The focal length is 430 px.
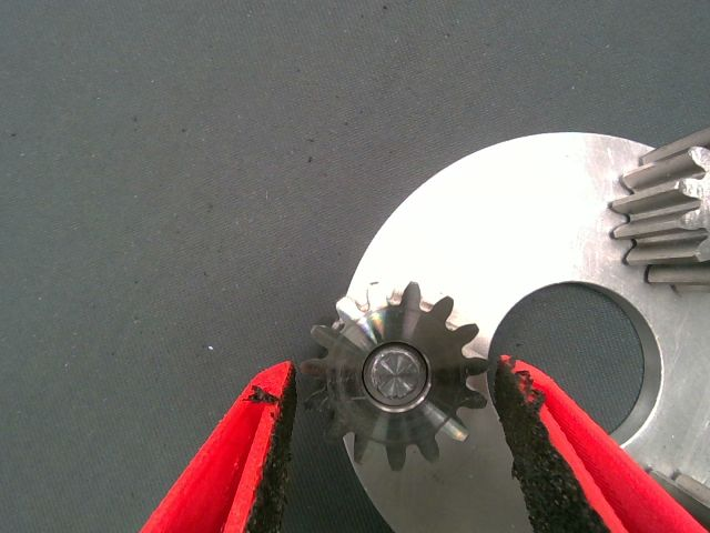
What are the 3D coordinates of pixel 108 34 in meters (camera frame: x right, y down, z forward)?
(-0.077, -0.068, 0.128)

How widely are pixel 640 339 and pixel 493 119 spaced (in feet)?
0.258

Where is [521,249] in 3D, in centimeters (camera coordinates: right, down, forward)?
(4.5, -0.3, 12.0)

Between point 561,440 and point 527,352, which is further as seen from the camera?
point 527,352

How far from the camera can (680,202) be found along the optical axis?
3.87 inches

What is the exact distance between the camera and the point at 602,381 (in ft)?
0.412

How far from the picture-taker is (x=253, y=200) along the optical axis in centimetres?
12.7

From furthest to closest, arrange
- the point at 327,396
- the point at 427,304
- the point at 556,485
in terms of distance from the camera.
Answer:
the point at 427,304, the point at 327,396, the point at 556,485

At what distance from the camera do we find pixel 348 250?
0.417ft

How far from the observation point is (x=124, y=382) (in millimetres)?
125

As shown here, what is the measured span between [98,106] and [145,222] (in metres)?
0.038

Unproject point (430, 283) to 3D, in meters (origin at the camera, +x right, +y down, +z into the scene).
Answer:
(0.020, 0.007, 0.120)

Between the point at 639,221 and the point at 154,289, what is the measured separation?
0.138 metres

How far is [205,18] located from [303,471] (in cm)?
14.0

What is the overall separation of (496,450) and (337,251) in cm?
7.2

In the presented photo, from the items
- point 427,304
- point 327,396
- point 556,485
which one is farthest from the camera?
point 427,304

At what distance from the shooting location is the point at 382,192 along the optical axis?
0.419 ft

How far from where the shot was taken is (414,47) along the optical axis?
0.129 m

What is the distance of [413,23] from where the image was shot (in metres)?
0.130

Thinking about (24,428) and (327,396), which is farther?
(24,428)

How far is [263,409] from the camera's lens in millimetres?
79

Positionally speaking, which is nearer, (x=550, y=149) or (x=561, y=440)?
(x=561, y=440)
